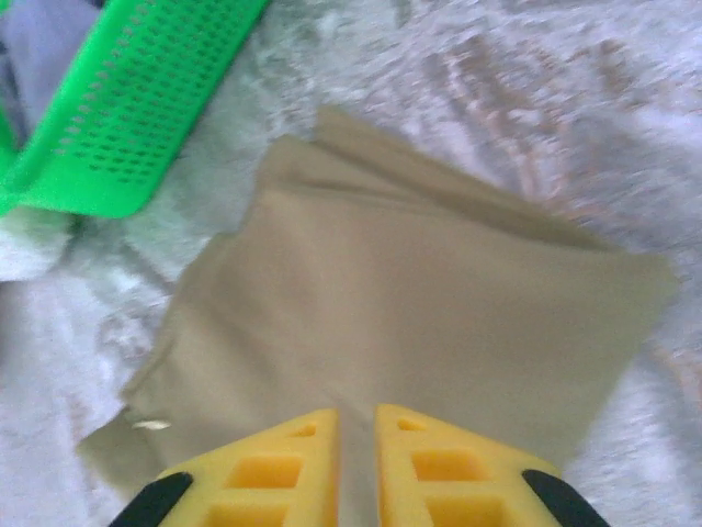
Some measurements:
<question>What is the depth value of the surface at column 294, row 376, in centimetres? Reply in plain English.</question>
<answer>The surface at column 294, row 376 appears at a camera distance of 19.9 centimetres.</answer>
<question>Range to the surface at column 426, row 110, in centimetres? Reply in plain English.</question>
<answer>Measured from the camera, the surface at column 426, row 110 is 23.8 centimetres away.</answer>
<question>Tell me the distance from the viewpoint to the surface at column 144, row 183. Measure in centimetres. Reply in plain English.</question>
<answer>The z-distance from the camera to the surface at column 144, row 183 is 30.9 centimetres.</answer>
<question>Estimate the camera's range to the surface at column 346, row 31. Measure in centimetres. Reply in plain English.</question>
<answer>The estimated depth of the surface at column 346, row 31 from the camera is 28.2 centimetres.</answer>
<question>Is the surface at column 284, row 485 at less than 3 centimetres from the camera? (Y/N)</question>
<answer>N</answer>
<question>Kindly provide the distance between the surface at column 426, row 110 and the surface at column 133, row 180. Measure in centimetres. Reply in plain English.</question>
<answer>Going straight from the surface at column 426, row 110 to the surface at column 133, row 180 covers 20.5 centimetres.</answer>
